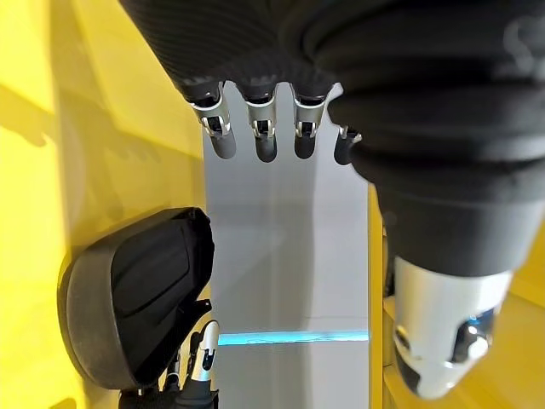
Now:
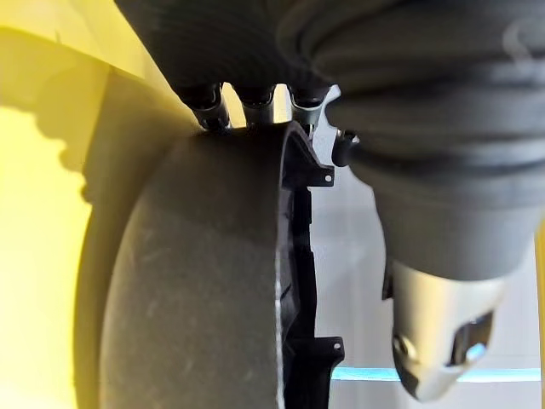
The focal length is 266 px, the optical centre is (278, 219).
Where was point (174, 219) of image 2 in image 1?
[83, 251]
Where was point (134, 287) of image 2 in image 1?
[66, 277]
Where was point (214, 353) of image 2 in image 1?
[95, 299]
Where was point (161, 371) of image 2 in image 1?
[76, 305]
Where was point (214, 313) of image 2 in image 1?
[96, 286]
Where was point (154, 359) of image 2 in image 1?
[74, 301]
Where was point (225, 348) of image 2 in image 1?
[99, 297]
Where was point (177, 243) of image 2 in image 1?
[84, 261]
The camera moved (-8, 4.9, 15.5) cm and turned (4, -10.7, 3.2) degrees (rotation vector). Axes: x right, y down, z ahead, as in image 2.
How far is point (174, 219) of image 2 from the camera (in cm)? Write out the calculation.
In image 1: (83, 251)
Lens distortion: small
Corrected for the turn = (83, 251) rotated by (-4, 10.7, -3.2) degrees = (151, 274)
Shift in y = 274 - 219 = 55 px
Pixels from centre = 274 - 219 = 55 px
Depth = (focal length * move down - pixels from centre * move ahead) / shift = (266 * 4.9 - 55 * 15.5) / 55 = (1303.4 - 852.5) / 55 = 450.9 / 55 = 8.2 cm
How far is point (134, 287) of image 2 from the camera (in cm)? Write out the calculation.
In image 1: (66, 277)
Lens distortion: small
Corrected for the turn = (66, 277) rotated by (-4, 10.7, -3.2) degrees = (138, 298)
Shift in y = 298 - 287 = 11 px
Pixels from centre = 298 - 219 = 79 px
Depth = (focal length * move down - pixels from centre * move ahead) / shift = (266 * 4.9 - 79 * 15.5) / 11 = (1303.4 - 1224.5) / 11 = 78.9 / 11 = 7.2 cm
